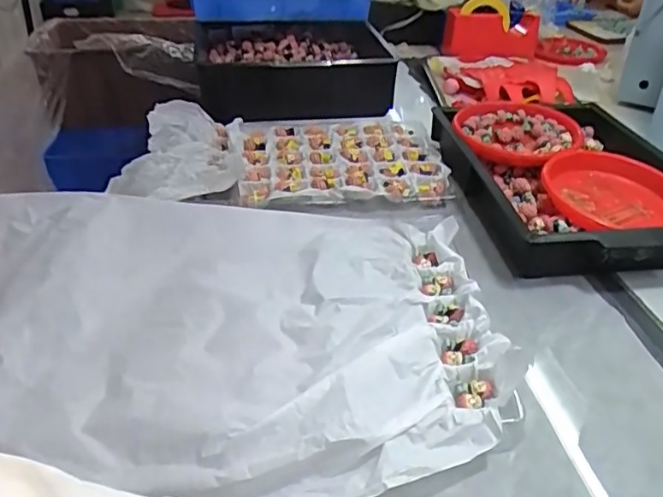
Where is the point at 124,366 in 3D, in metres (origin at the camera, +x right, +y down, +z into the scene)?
(-0.166, 0.095, 0.472)

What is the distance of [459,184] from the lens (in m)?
0.77

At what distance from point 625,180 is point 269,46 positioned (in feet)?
2.51

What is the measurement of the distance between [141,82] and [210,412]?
1.48m

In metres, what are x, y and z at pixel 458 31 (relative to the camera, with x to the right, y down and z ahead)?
(0.281, -0.481, 1.270)

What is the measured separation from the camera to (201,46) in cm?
141.3

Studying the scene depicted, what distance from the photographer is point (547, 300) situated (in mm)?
608

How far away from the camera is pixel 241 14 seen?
4.108ft

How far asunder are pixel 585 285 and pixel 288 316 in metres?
0.33

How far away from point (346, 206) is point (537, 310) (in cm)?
27.5

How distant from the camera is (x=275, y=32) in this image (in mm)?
1309

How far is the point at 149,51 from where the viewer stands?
5.459ft

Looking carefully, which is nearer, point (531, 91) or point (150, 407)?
point (150, 407)

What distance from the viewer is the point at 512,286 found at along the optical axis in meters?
0.63

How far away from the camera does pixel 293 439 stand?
0.41 m

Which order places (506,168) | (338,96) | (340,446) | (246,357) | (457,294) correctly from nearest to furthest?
(340,446)
(246,357)
(457,294)
(506,168)
(338,96)

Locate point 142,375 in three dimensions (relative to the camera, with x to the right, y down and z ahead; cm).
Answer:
(-14.9, 10.0, 46.3)

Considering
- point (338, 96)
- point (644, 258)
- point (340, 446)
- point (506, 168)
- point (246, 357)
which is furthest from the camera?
point (338, 96)

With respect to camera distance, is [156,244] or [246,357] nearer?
[246,357]

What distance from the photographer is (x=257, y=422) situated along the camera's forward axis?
1.395 feet

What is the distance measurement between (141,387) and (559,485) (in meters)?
0.32

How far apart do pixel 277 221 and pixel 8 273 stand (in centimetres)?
26.5

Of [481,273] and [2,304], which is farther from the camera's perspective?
[481,273]
